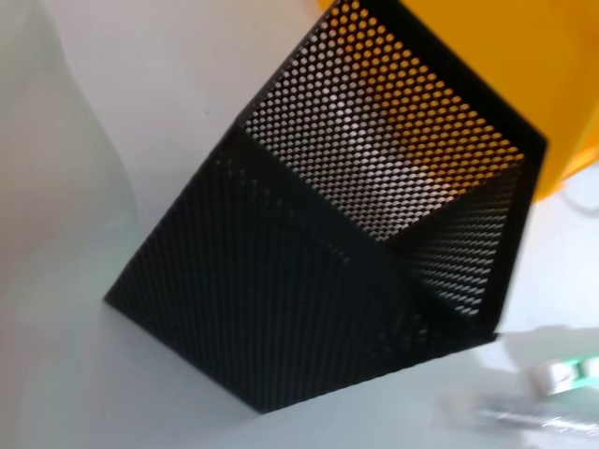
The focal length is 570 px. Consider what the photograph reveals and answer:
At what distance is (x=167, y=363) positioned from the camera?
0.648 feet

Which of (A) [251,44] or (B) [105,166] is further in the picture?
(A) [251,44]

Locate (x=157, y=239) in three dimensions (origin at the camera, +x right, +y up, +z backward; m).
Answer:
(-0.036, -0.003, -0.153)

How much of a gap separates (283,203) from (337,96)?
0.073 metres

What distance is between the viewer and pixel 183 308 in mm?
174

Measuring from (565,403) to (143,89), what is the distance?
0.247 meters

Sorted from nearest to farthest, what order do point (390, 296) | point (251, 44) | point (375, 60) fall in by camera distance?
point (390, 296)
point (375, 60)
point (251, 44)

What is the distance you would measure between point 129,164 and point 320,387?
114mm

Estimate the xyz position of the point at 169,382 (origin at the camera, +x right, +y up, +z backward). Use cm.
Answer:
(-4.2, -5.3, -19.6)

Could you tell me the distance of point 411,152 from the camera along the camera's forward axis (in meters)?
0.185

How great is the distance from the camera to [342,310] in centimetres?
13.7

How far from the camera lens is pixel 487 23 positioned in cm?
23.9

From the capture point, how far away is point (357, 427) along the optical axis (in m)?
0.224

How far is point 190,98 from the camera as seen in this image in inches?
9.77

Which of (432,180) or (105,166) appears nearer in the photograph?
(432,180)

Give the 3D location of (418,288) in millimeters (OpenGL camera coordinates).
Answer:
(26, -13, -120)

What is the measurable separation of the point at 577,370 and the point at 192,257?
222 mm

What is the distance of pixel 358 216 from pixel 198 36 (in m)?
0.119

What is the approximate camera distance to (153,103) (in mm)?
238

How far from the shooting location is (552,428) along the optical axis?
267 mm

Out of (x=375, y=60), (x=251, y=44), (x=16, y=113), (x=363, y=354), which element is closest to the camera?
(x=363, y=354)

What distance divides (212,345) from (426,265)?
0.236ft

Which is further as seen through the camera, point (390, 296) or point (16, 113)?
point (16, 113)
